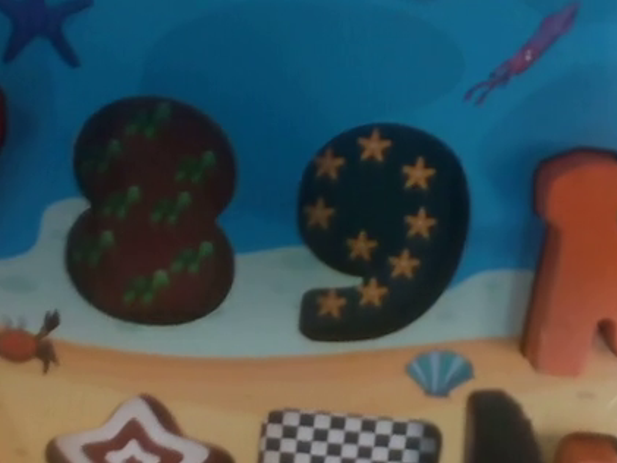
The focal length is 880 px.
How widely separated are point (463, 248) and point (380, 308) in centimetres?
1.9

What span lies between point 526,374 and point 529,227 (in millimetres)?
29

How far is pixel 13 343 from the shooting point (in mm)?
168

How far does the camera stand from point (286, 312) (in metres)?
0.165

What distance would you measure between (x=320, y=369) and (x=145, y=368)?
1.31 inches

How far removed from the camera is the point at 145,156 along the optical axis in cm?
15.7

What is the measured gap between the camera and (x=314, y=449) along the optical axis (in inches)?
6.80

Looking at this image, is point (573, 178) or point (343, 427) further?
point (343, 427)

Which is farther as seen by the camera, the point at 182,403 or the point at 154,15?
the point at 182,403

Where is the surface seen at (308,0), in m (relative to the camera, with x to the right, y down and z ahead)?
(0.000, -0.038, 0.148)

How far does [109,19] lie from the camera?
0.150m

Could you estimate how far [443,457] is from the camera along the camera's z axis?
17.2 cm

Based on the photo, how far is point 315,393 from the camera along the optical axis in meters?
0.169

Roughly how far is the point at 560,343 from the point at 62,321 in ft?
0.301

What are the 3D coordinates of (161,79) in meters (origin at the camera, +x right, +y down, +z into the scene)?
(-0.025, -0.026, 0.153)

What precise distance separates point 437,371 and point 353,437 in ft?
0.070

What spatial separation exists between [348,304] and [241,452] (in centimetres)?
3.8

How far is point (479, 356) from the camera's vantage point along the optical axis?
16.6 cm

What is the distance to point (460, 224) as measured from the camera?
0.159m

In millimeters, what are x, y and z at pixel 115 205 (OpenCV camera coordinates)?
(-34, -4, 160)

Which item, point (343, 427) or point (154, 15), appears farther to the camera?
point (343, 427)
